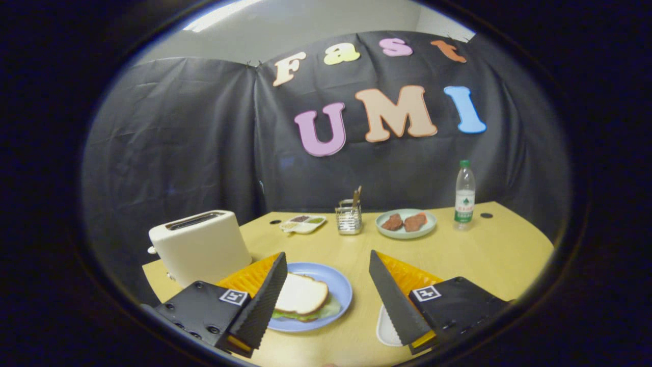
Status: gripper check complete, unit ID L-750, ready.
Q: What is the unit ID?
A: The unit ID is L-750.
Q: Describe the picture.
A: A gripper with two dark jaws reaches over a table set with food on plates, a kitchen appliance and a bottle, with colourful letters on a dark curtain behind.
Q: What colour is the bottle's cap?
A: Green
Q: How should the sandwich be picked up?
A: Grip it gently and keep it level so the bread isn't crushed and the filling stays in.
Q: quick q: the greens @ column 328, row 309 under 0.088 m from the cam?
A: No.
